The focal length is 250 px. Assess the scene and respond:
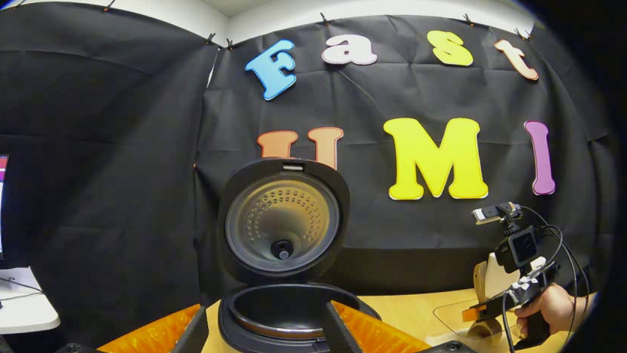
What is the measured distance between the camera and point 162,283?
0.67 metres

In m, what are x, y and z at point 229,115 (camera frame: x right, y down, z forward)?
(-0.344, -0.304, 0.942)

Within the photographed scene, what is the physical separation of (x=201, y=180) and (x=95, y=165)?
43.1 cm

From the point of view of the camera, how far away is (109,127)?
1.907ft

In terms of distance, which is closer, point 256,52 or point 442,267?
point 442,267

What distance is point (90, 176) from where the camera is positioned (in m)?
0.52

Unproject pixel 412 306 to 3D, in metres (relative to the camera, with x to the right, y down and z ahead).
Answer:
(0.305, 0.400, 0.549)

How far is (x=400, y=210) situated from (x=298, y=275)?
429mm

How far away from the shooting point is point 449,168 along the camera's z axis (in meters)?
0.65

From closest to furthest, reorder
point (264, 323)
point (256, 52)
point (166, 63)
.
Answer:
point (264, 323)
point (166, 63)
point (256, 52)

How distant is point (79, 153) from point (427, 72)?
1.21 m

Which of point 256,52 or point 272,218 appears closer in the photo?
point 272,218

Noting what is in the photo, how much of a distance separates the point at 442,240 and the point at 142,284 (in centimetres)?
103.2

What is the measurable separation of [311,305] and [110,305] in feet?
2.42

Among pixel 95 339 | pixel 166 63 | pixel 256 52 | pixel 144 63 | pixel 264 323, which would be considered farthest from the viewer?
pixel 256 52

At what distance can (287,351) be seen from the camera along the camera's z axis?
0.573ft

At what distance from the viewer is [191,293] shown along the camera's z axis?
0.77 m

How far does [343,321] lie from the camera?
0.11 meters

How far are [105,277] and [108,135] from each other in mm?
563

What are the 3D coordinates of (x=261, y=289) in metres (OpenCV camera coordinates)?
(-0.080, 0.210, 0.345)

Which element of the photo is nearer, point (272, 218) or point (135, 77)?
point (272, 218)

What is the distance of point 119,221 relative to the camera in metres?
0.59

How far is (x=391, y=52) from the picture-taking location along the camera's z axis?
30.66 inches
